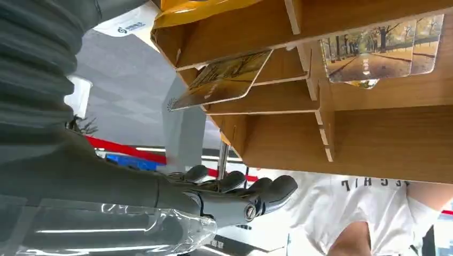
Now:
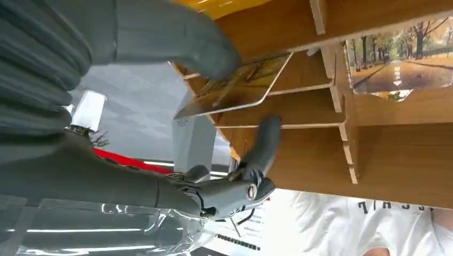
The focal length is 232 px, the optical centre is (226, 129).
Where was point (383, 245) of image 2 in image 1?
[363, 219]
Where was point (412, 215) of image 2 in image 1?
[389, 191]
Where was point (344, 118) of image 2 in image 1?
[319, 105]
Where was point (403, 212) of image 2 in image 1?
[382, 188]
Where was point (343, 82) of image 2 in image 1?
[319, 73]
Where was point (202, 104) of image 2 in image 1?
[195, 96]
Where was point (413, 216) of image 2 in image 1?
[390, 192]
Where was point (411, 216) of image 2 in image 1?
[389, 192]
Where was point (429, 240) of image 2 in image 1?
[404, 213]
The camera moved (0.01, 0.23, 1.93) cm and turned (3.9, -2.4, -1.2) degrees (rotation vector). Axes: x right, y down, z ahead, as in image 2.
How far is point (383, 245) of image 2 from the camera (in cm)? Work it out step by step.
Same point in image 1: (363, 219)
Lens distortion: small
With the camera's turn undone = (363, 219) rotated by (-3.9, 2.4, 1.2) degrees = (379, 244)
Shift in x = 379 - 383 = -4 px, too small to triangulate
Estimated depth ~ 66.0 cm
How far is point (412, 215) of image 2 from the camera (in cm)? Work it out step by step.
Same point in image 1: (389, 191)
Lens distortion: small
With the camera's turn undone = (389, 191) rotated by (-3.9, 2.4, 1.2) degrees = (406, 214)
Shift in x = 406 - 412 = -6 px, too small to triangulate
Estimated depth ~ 69.0 cm
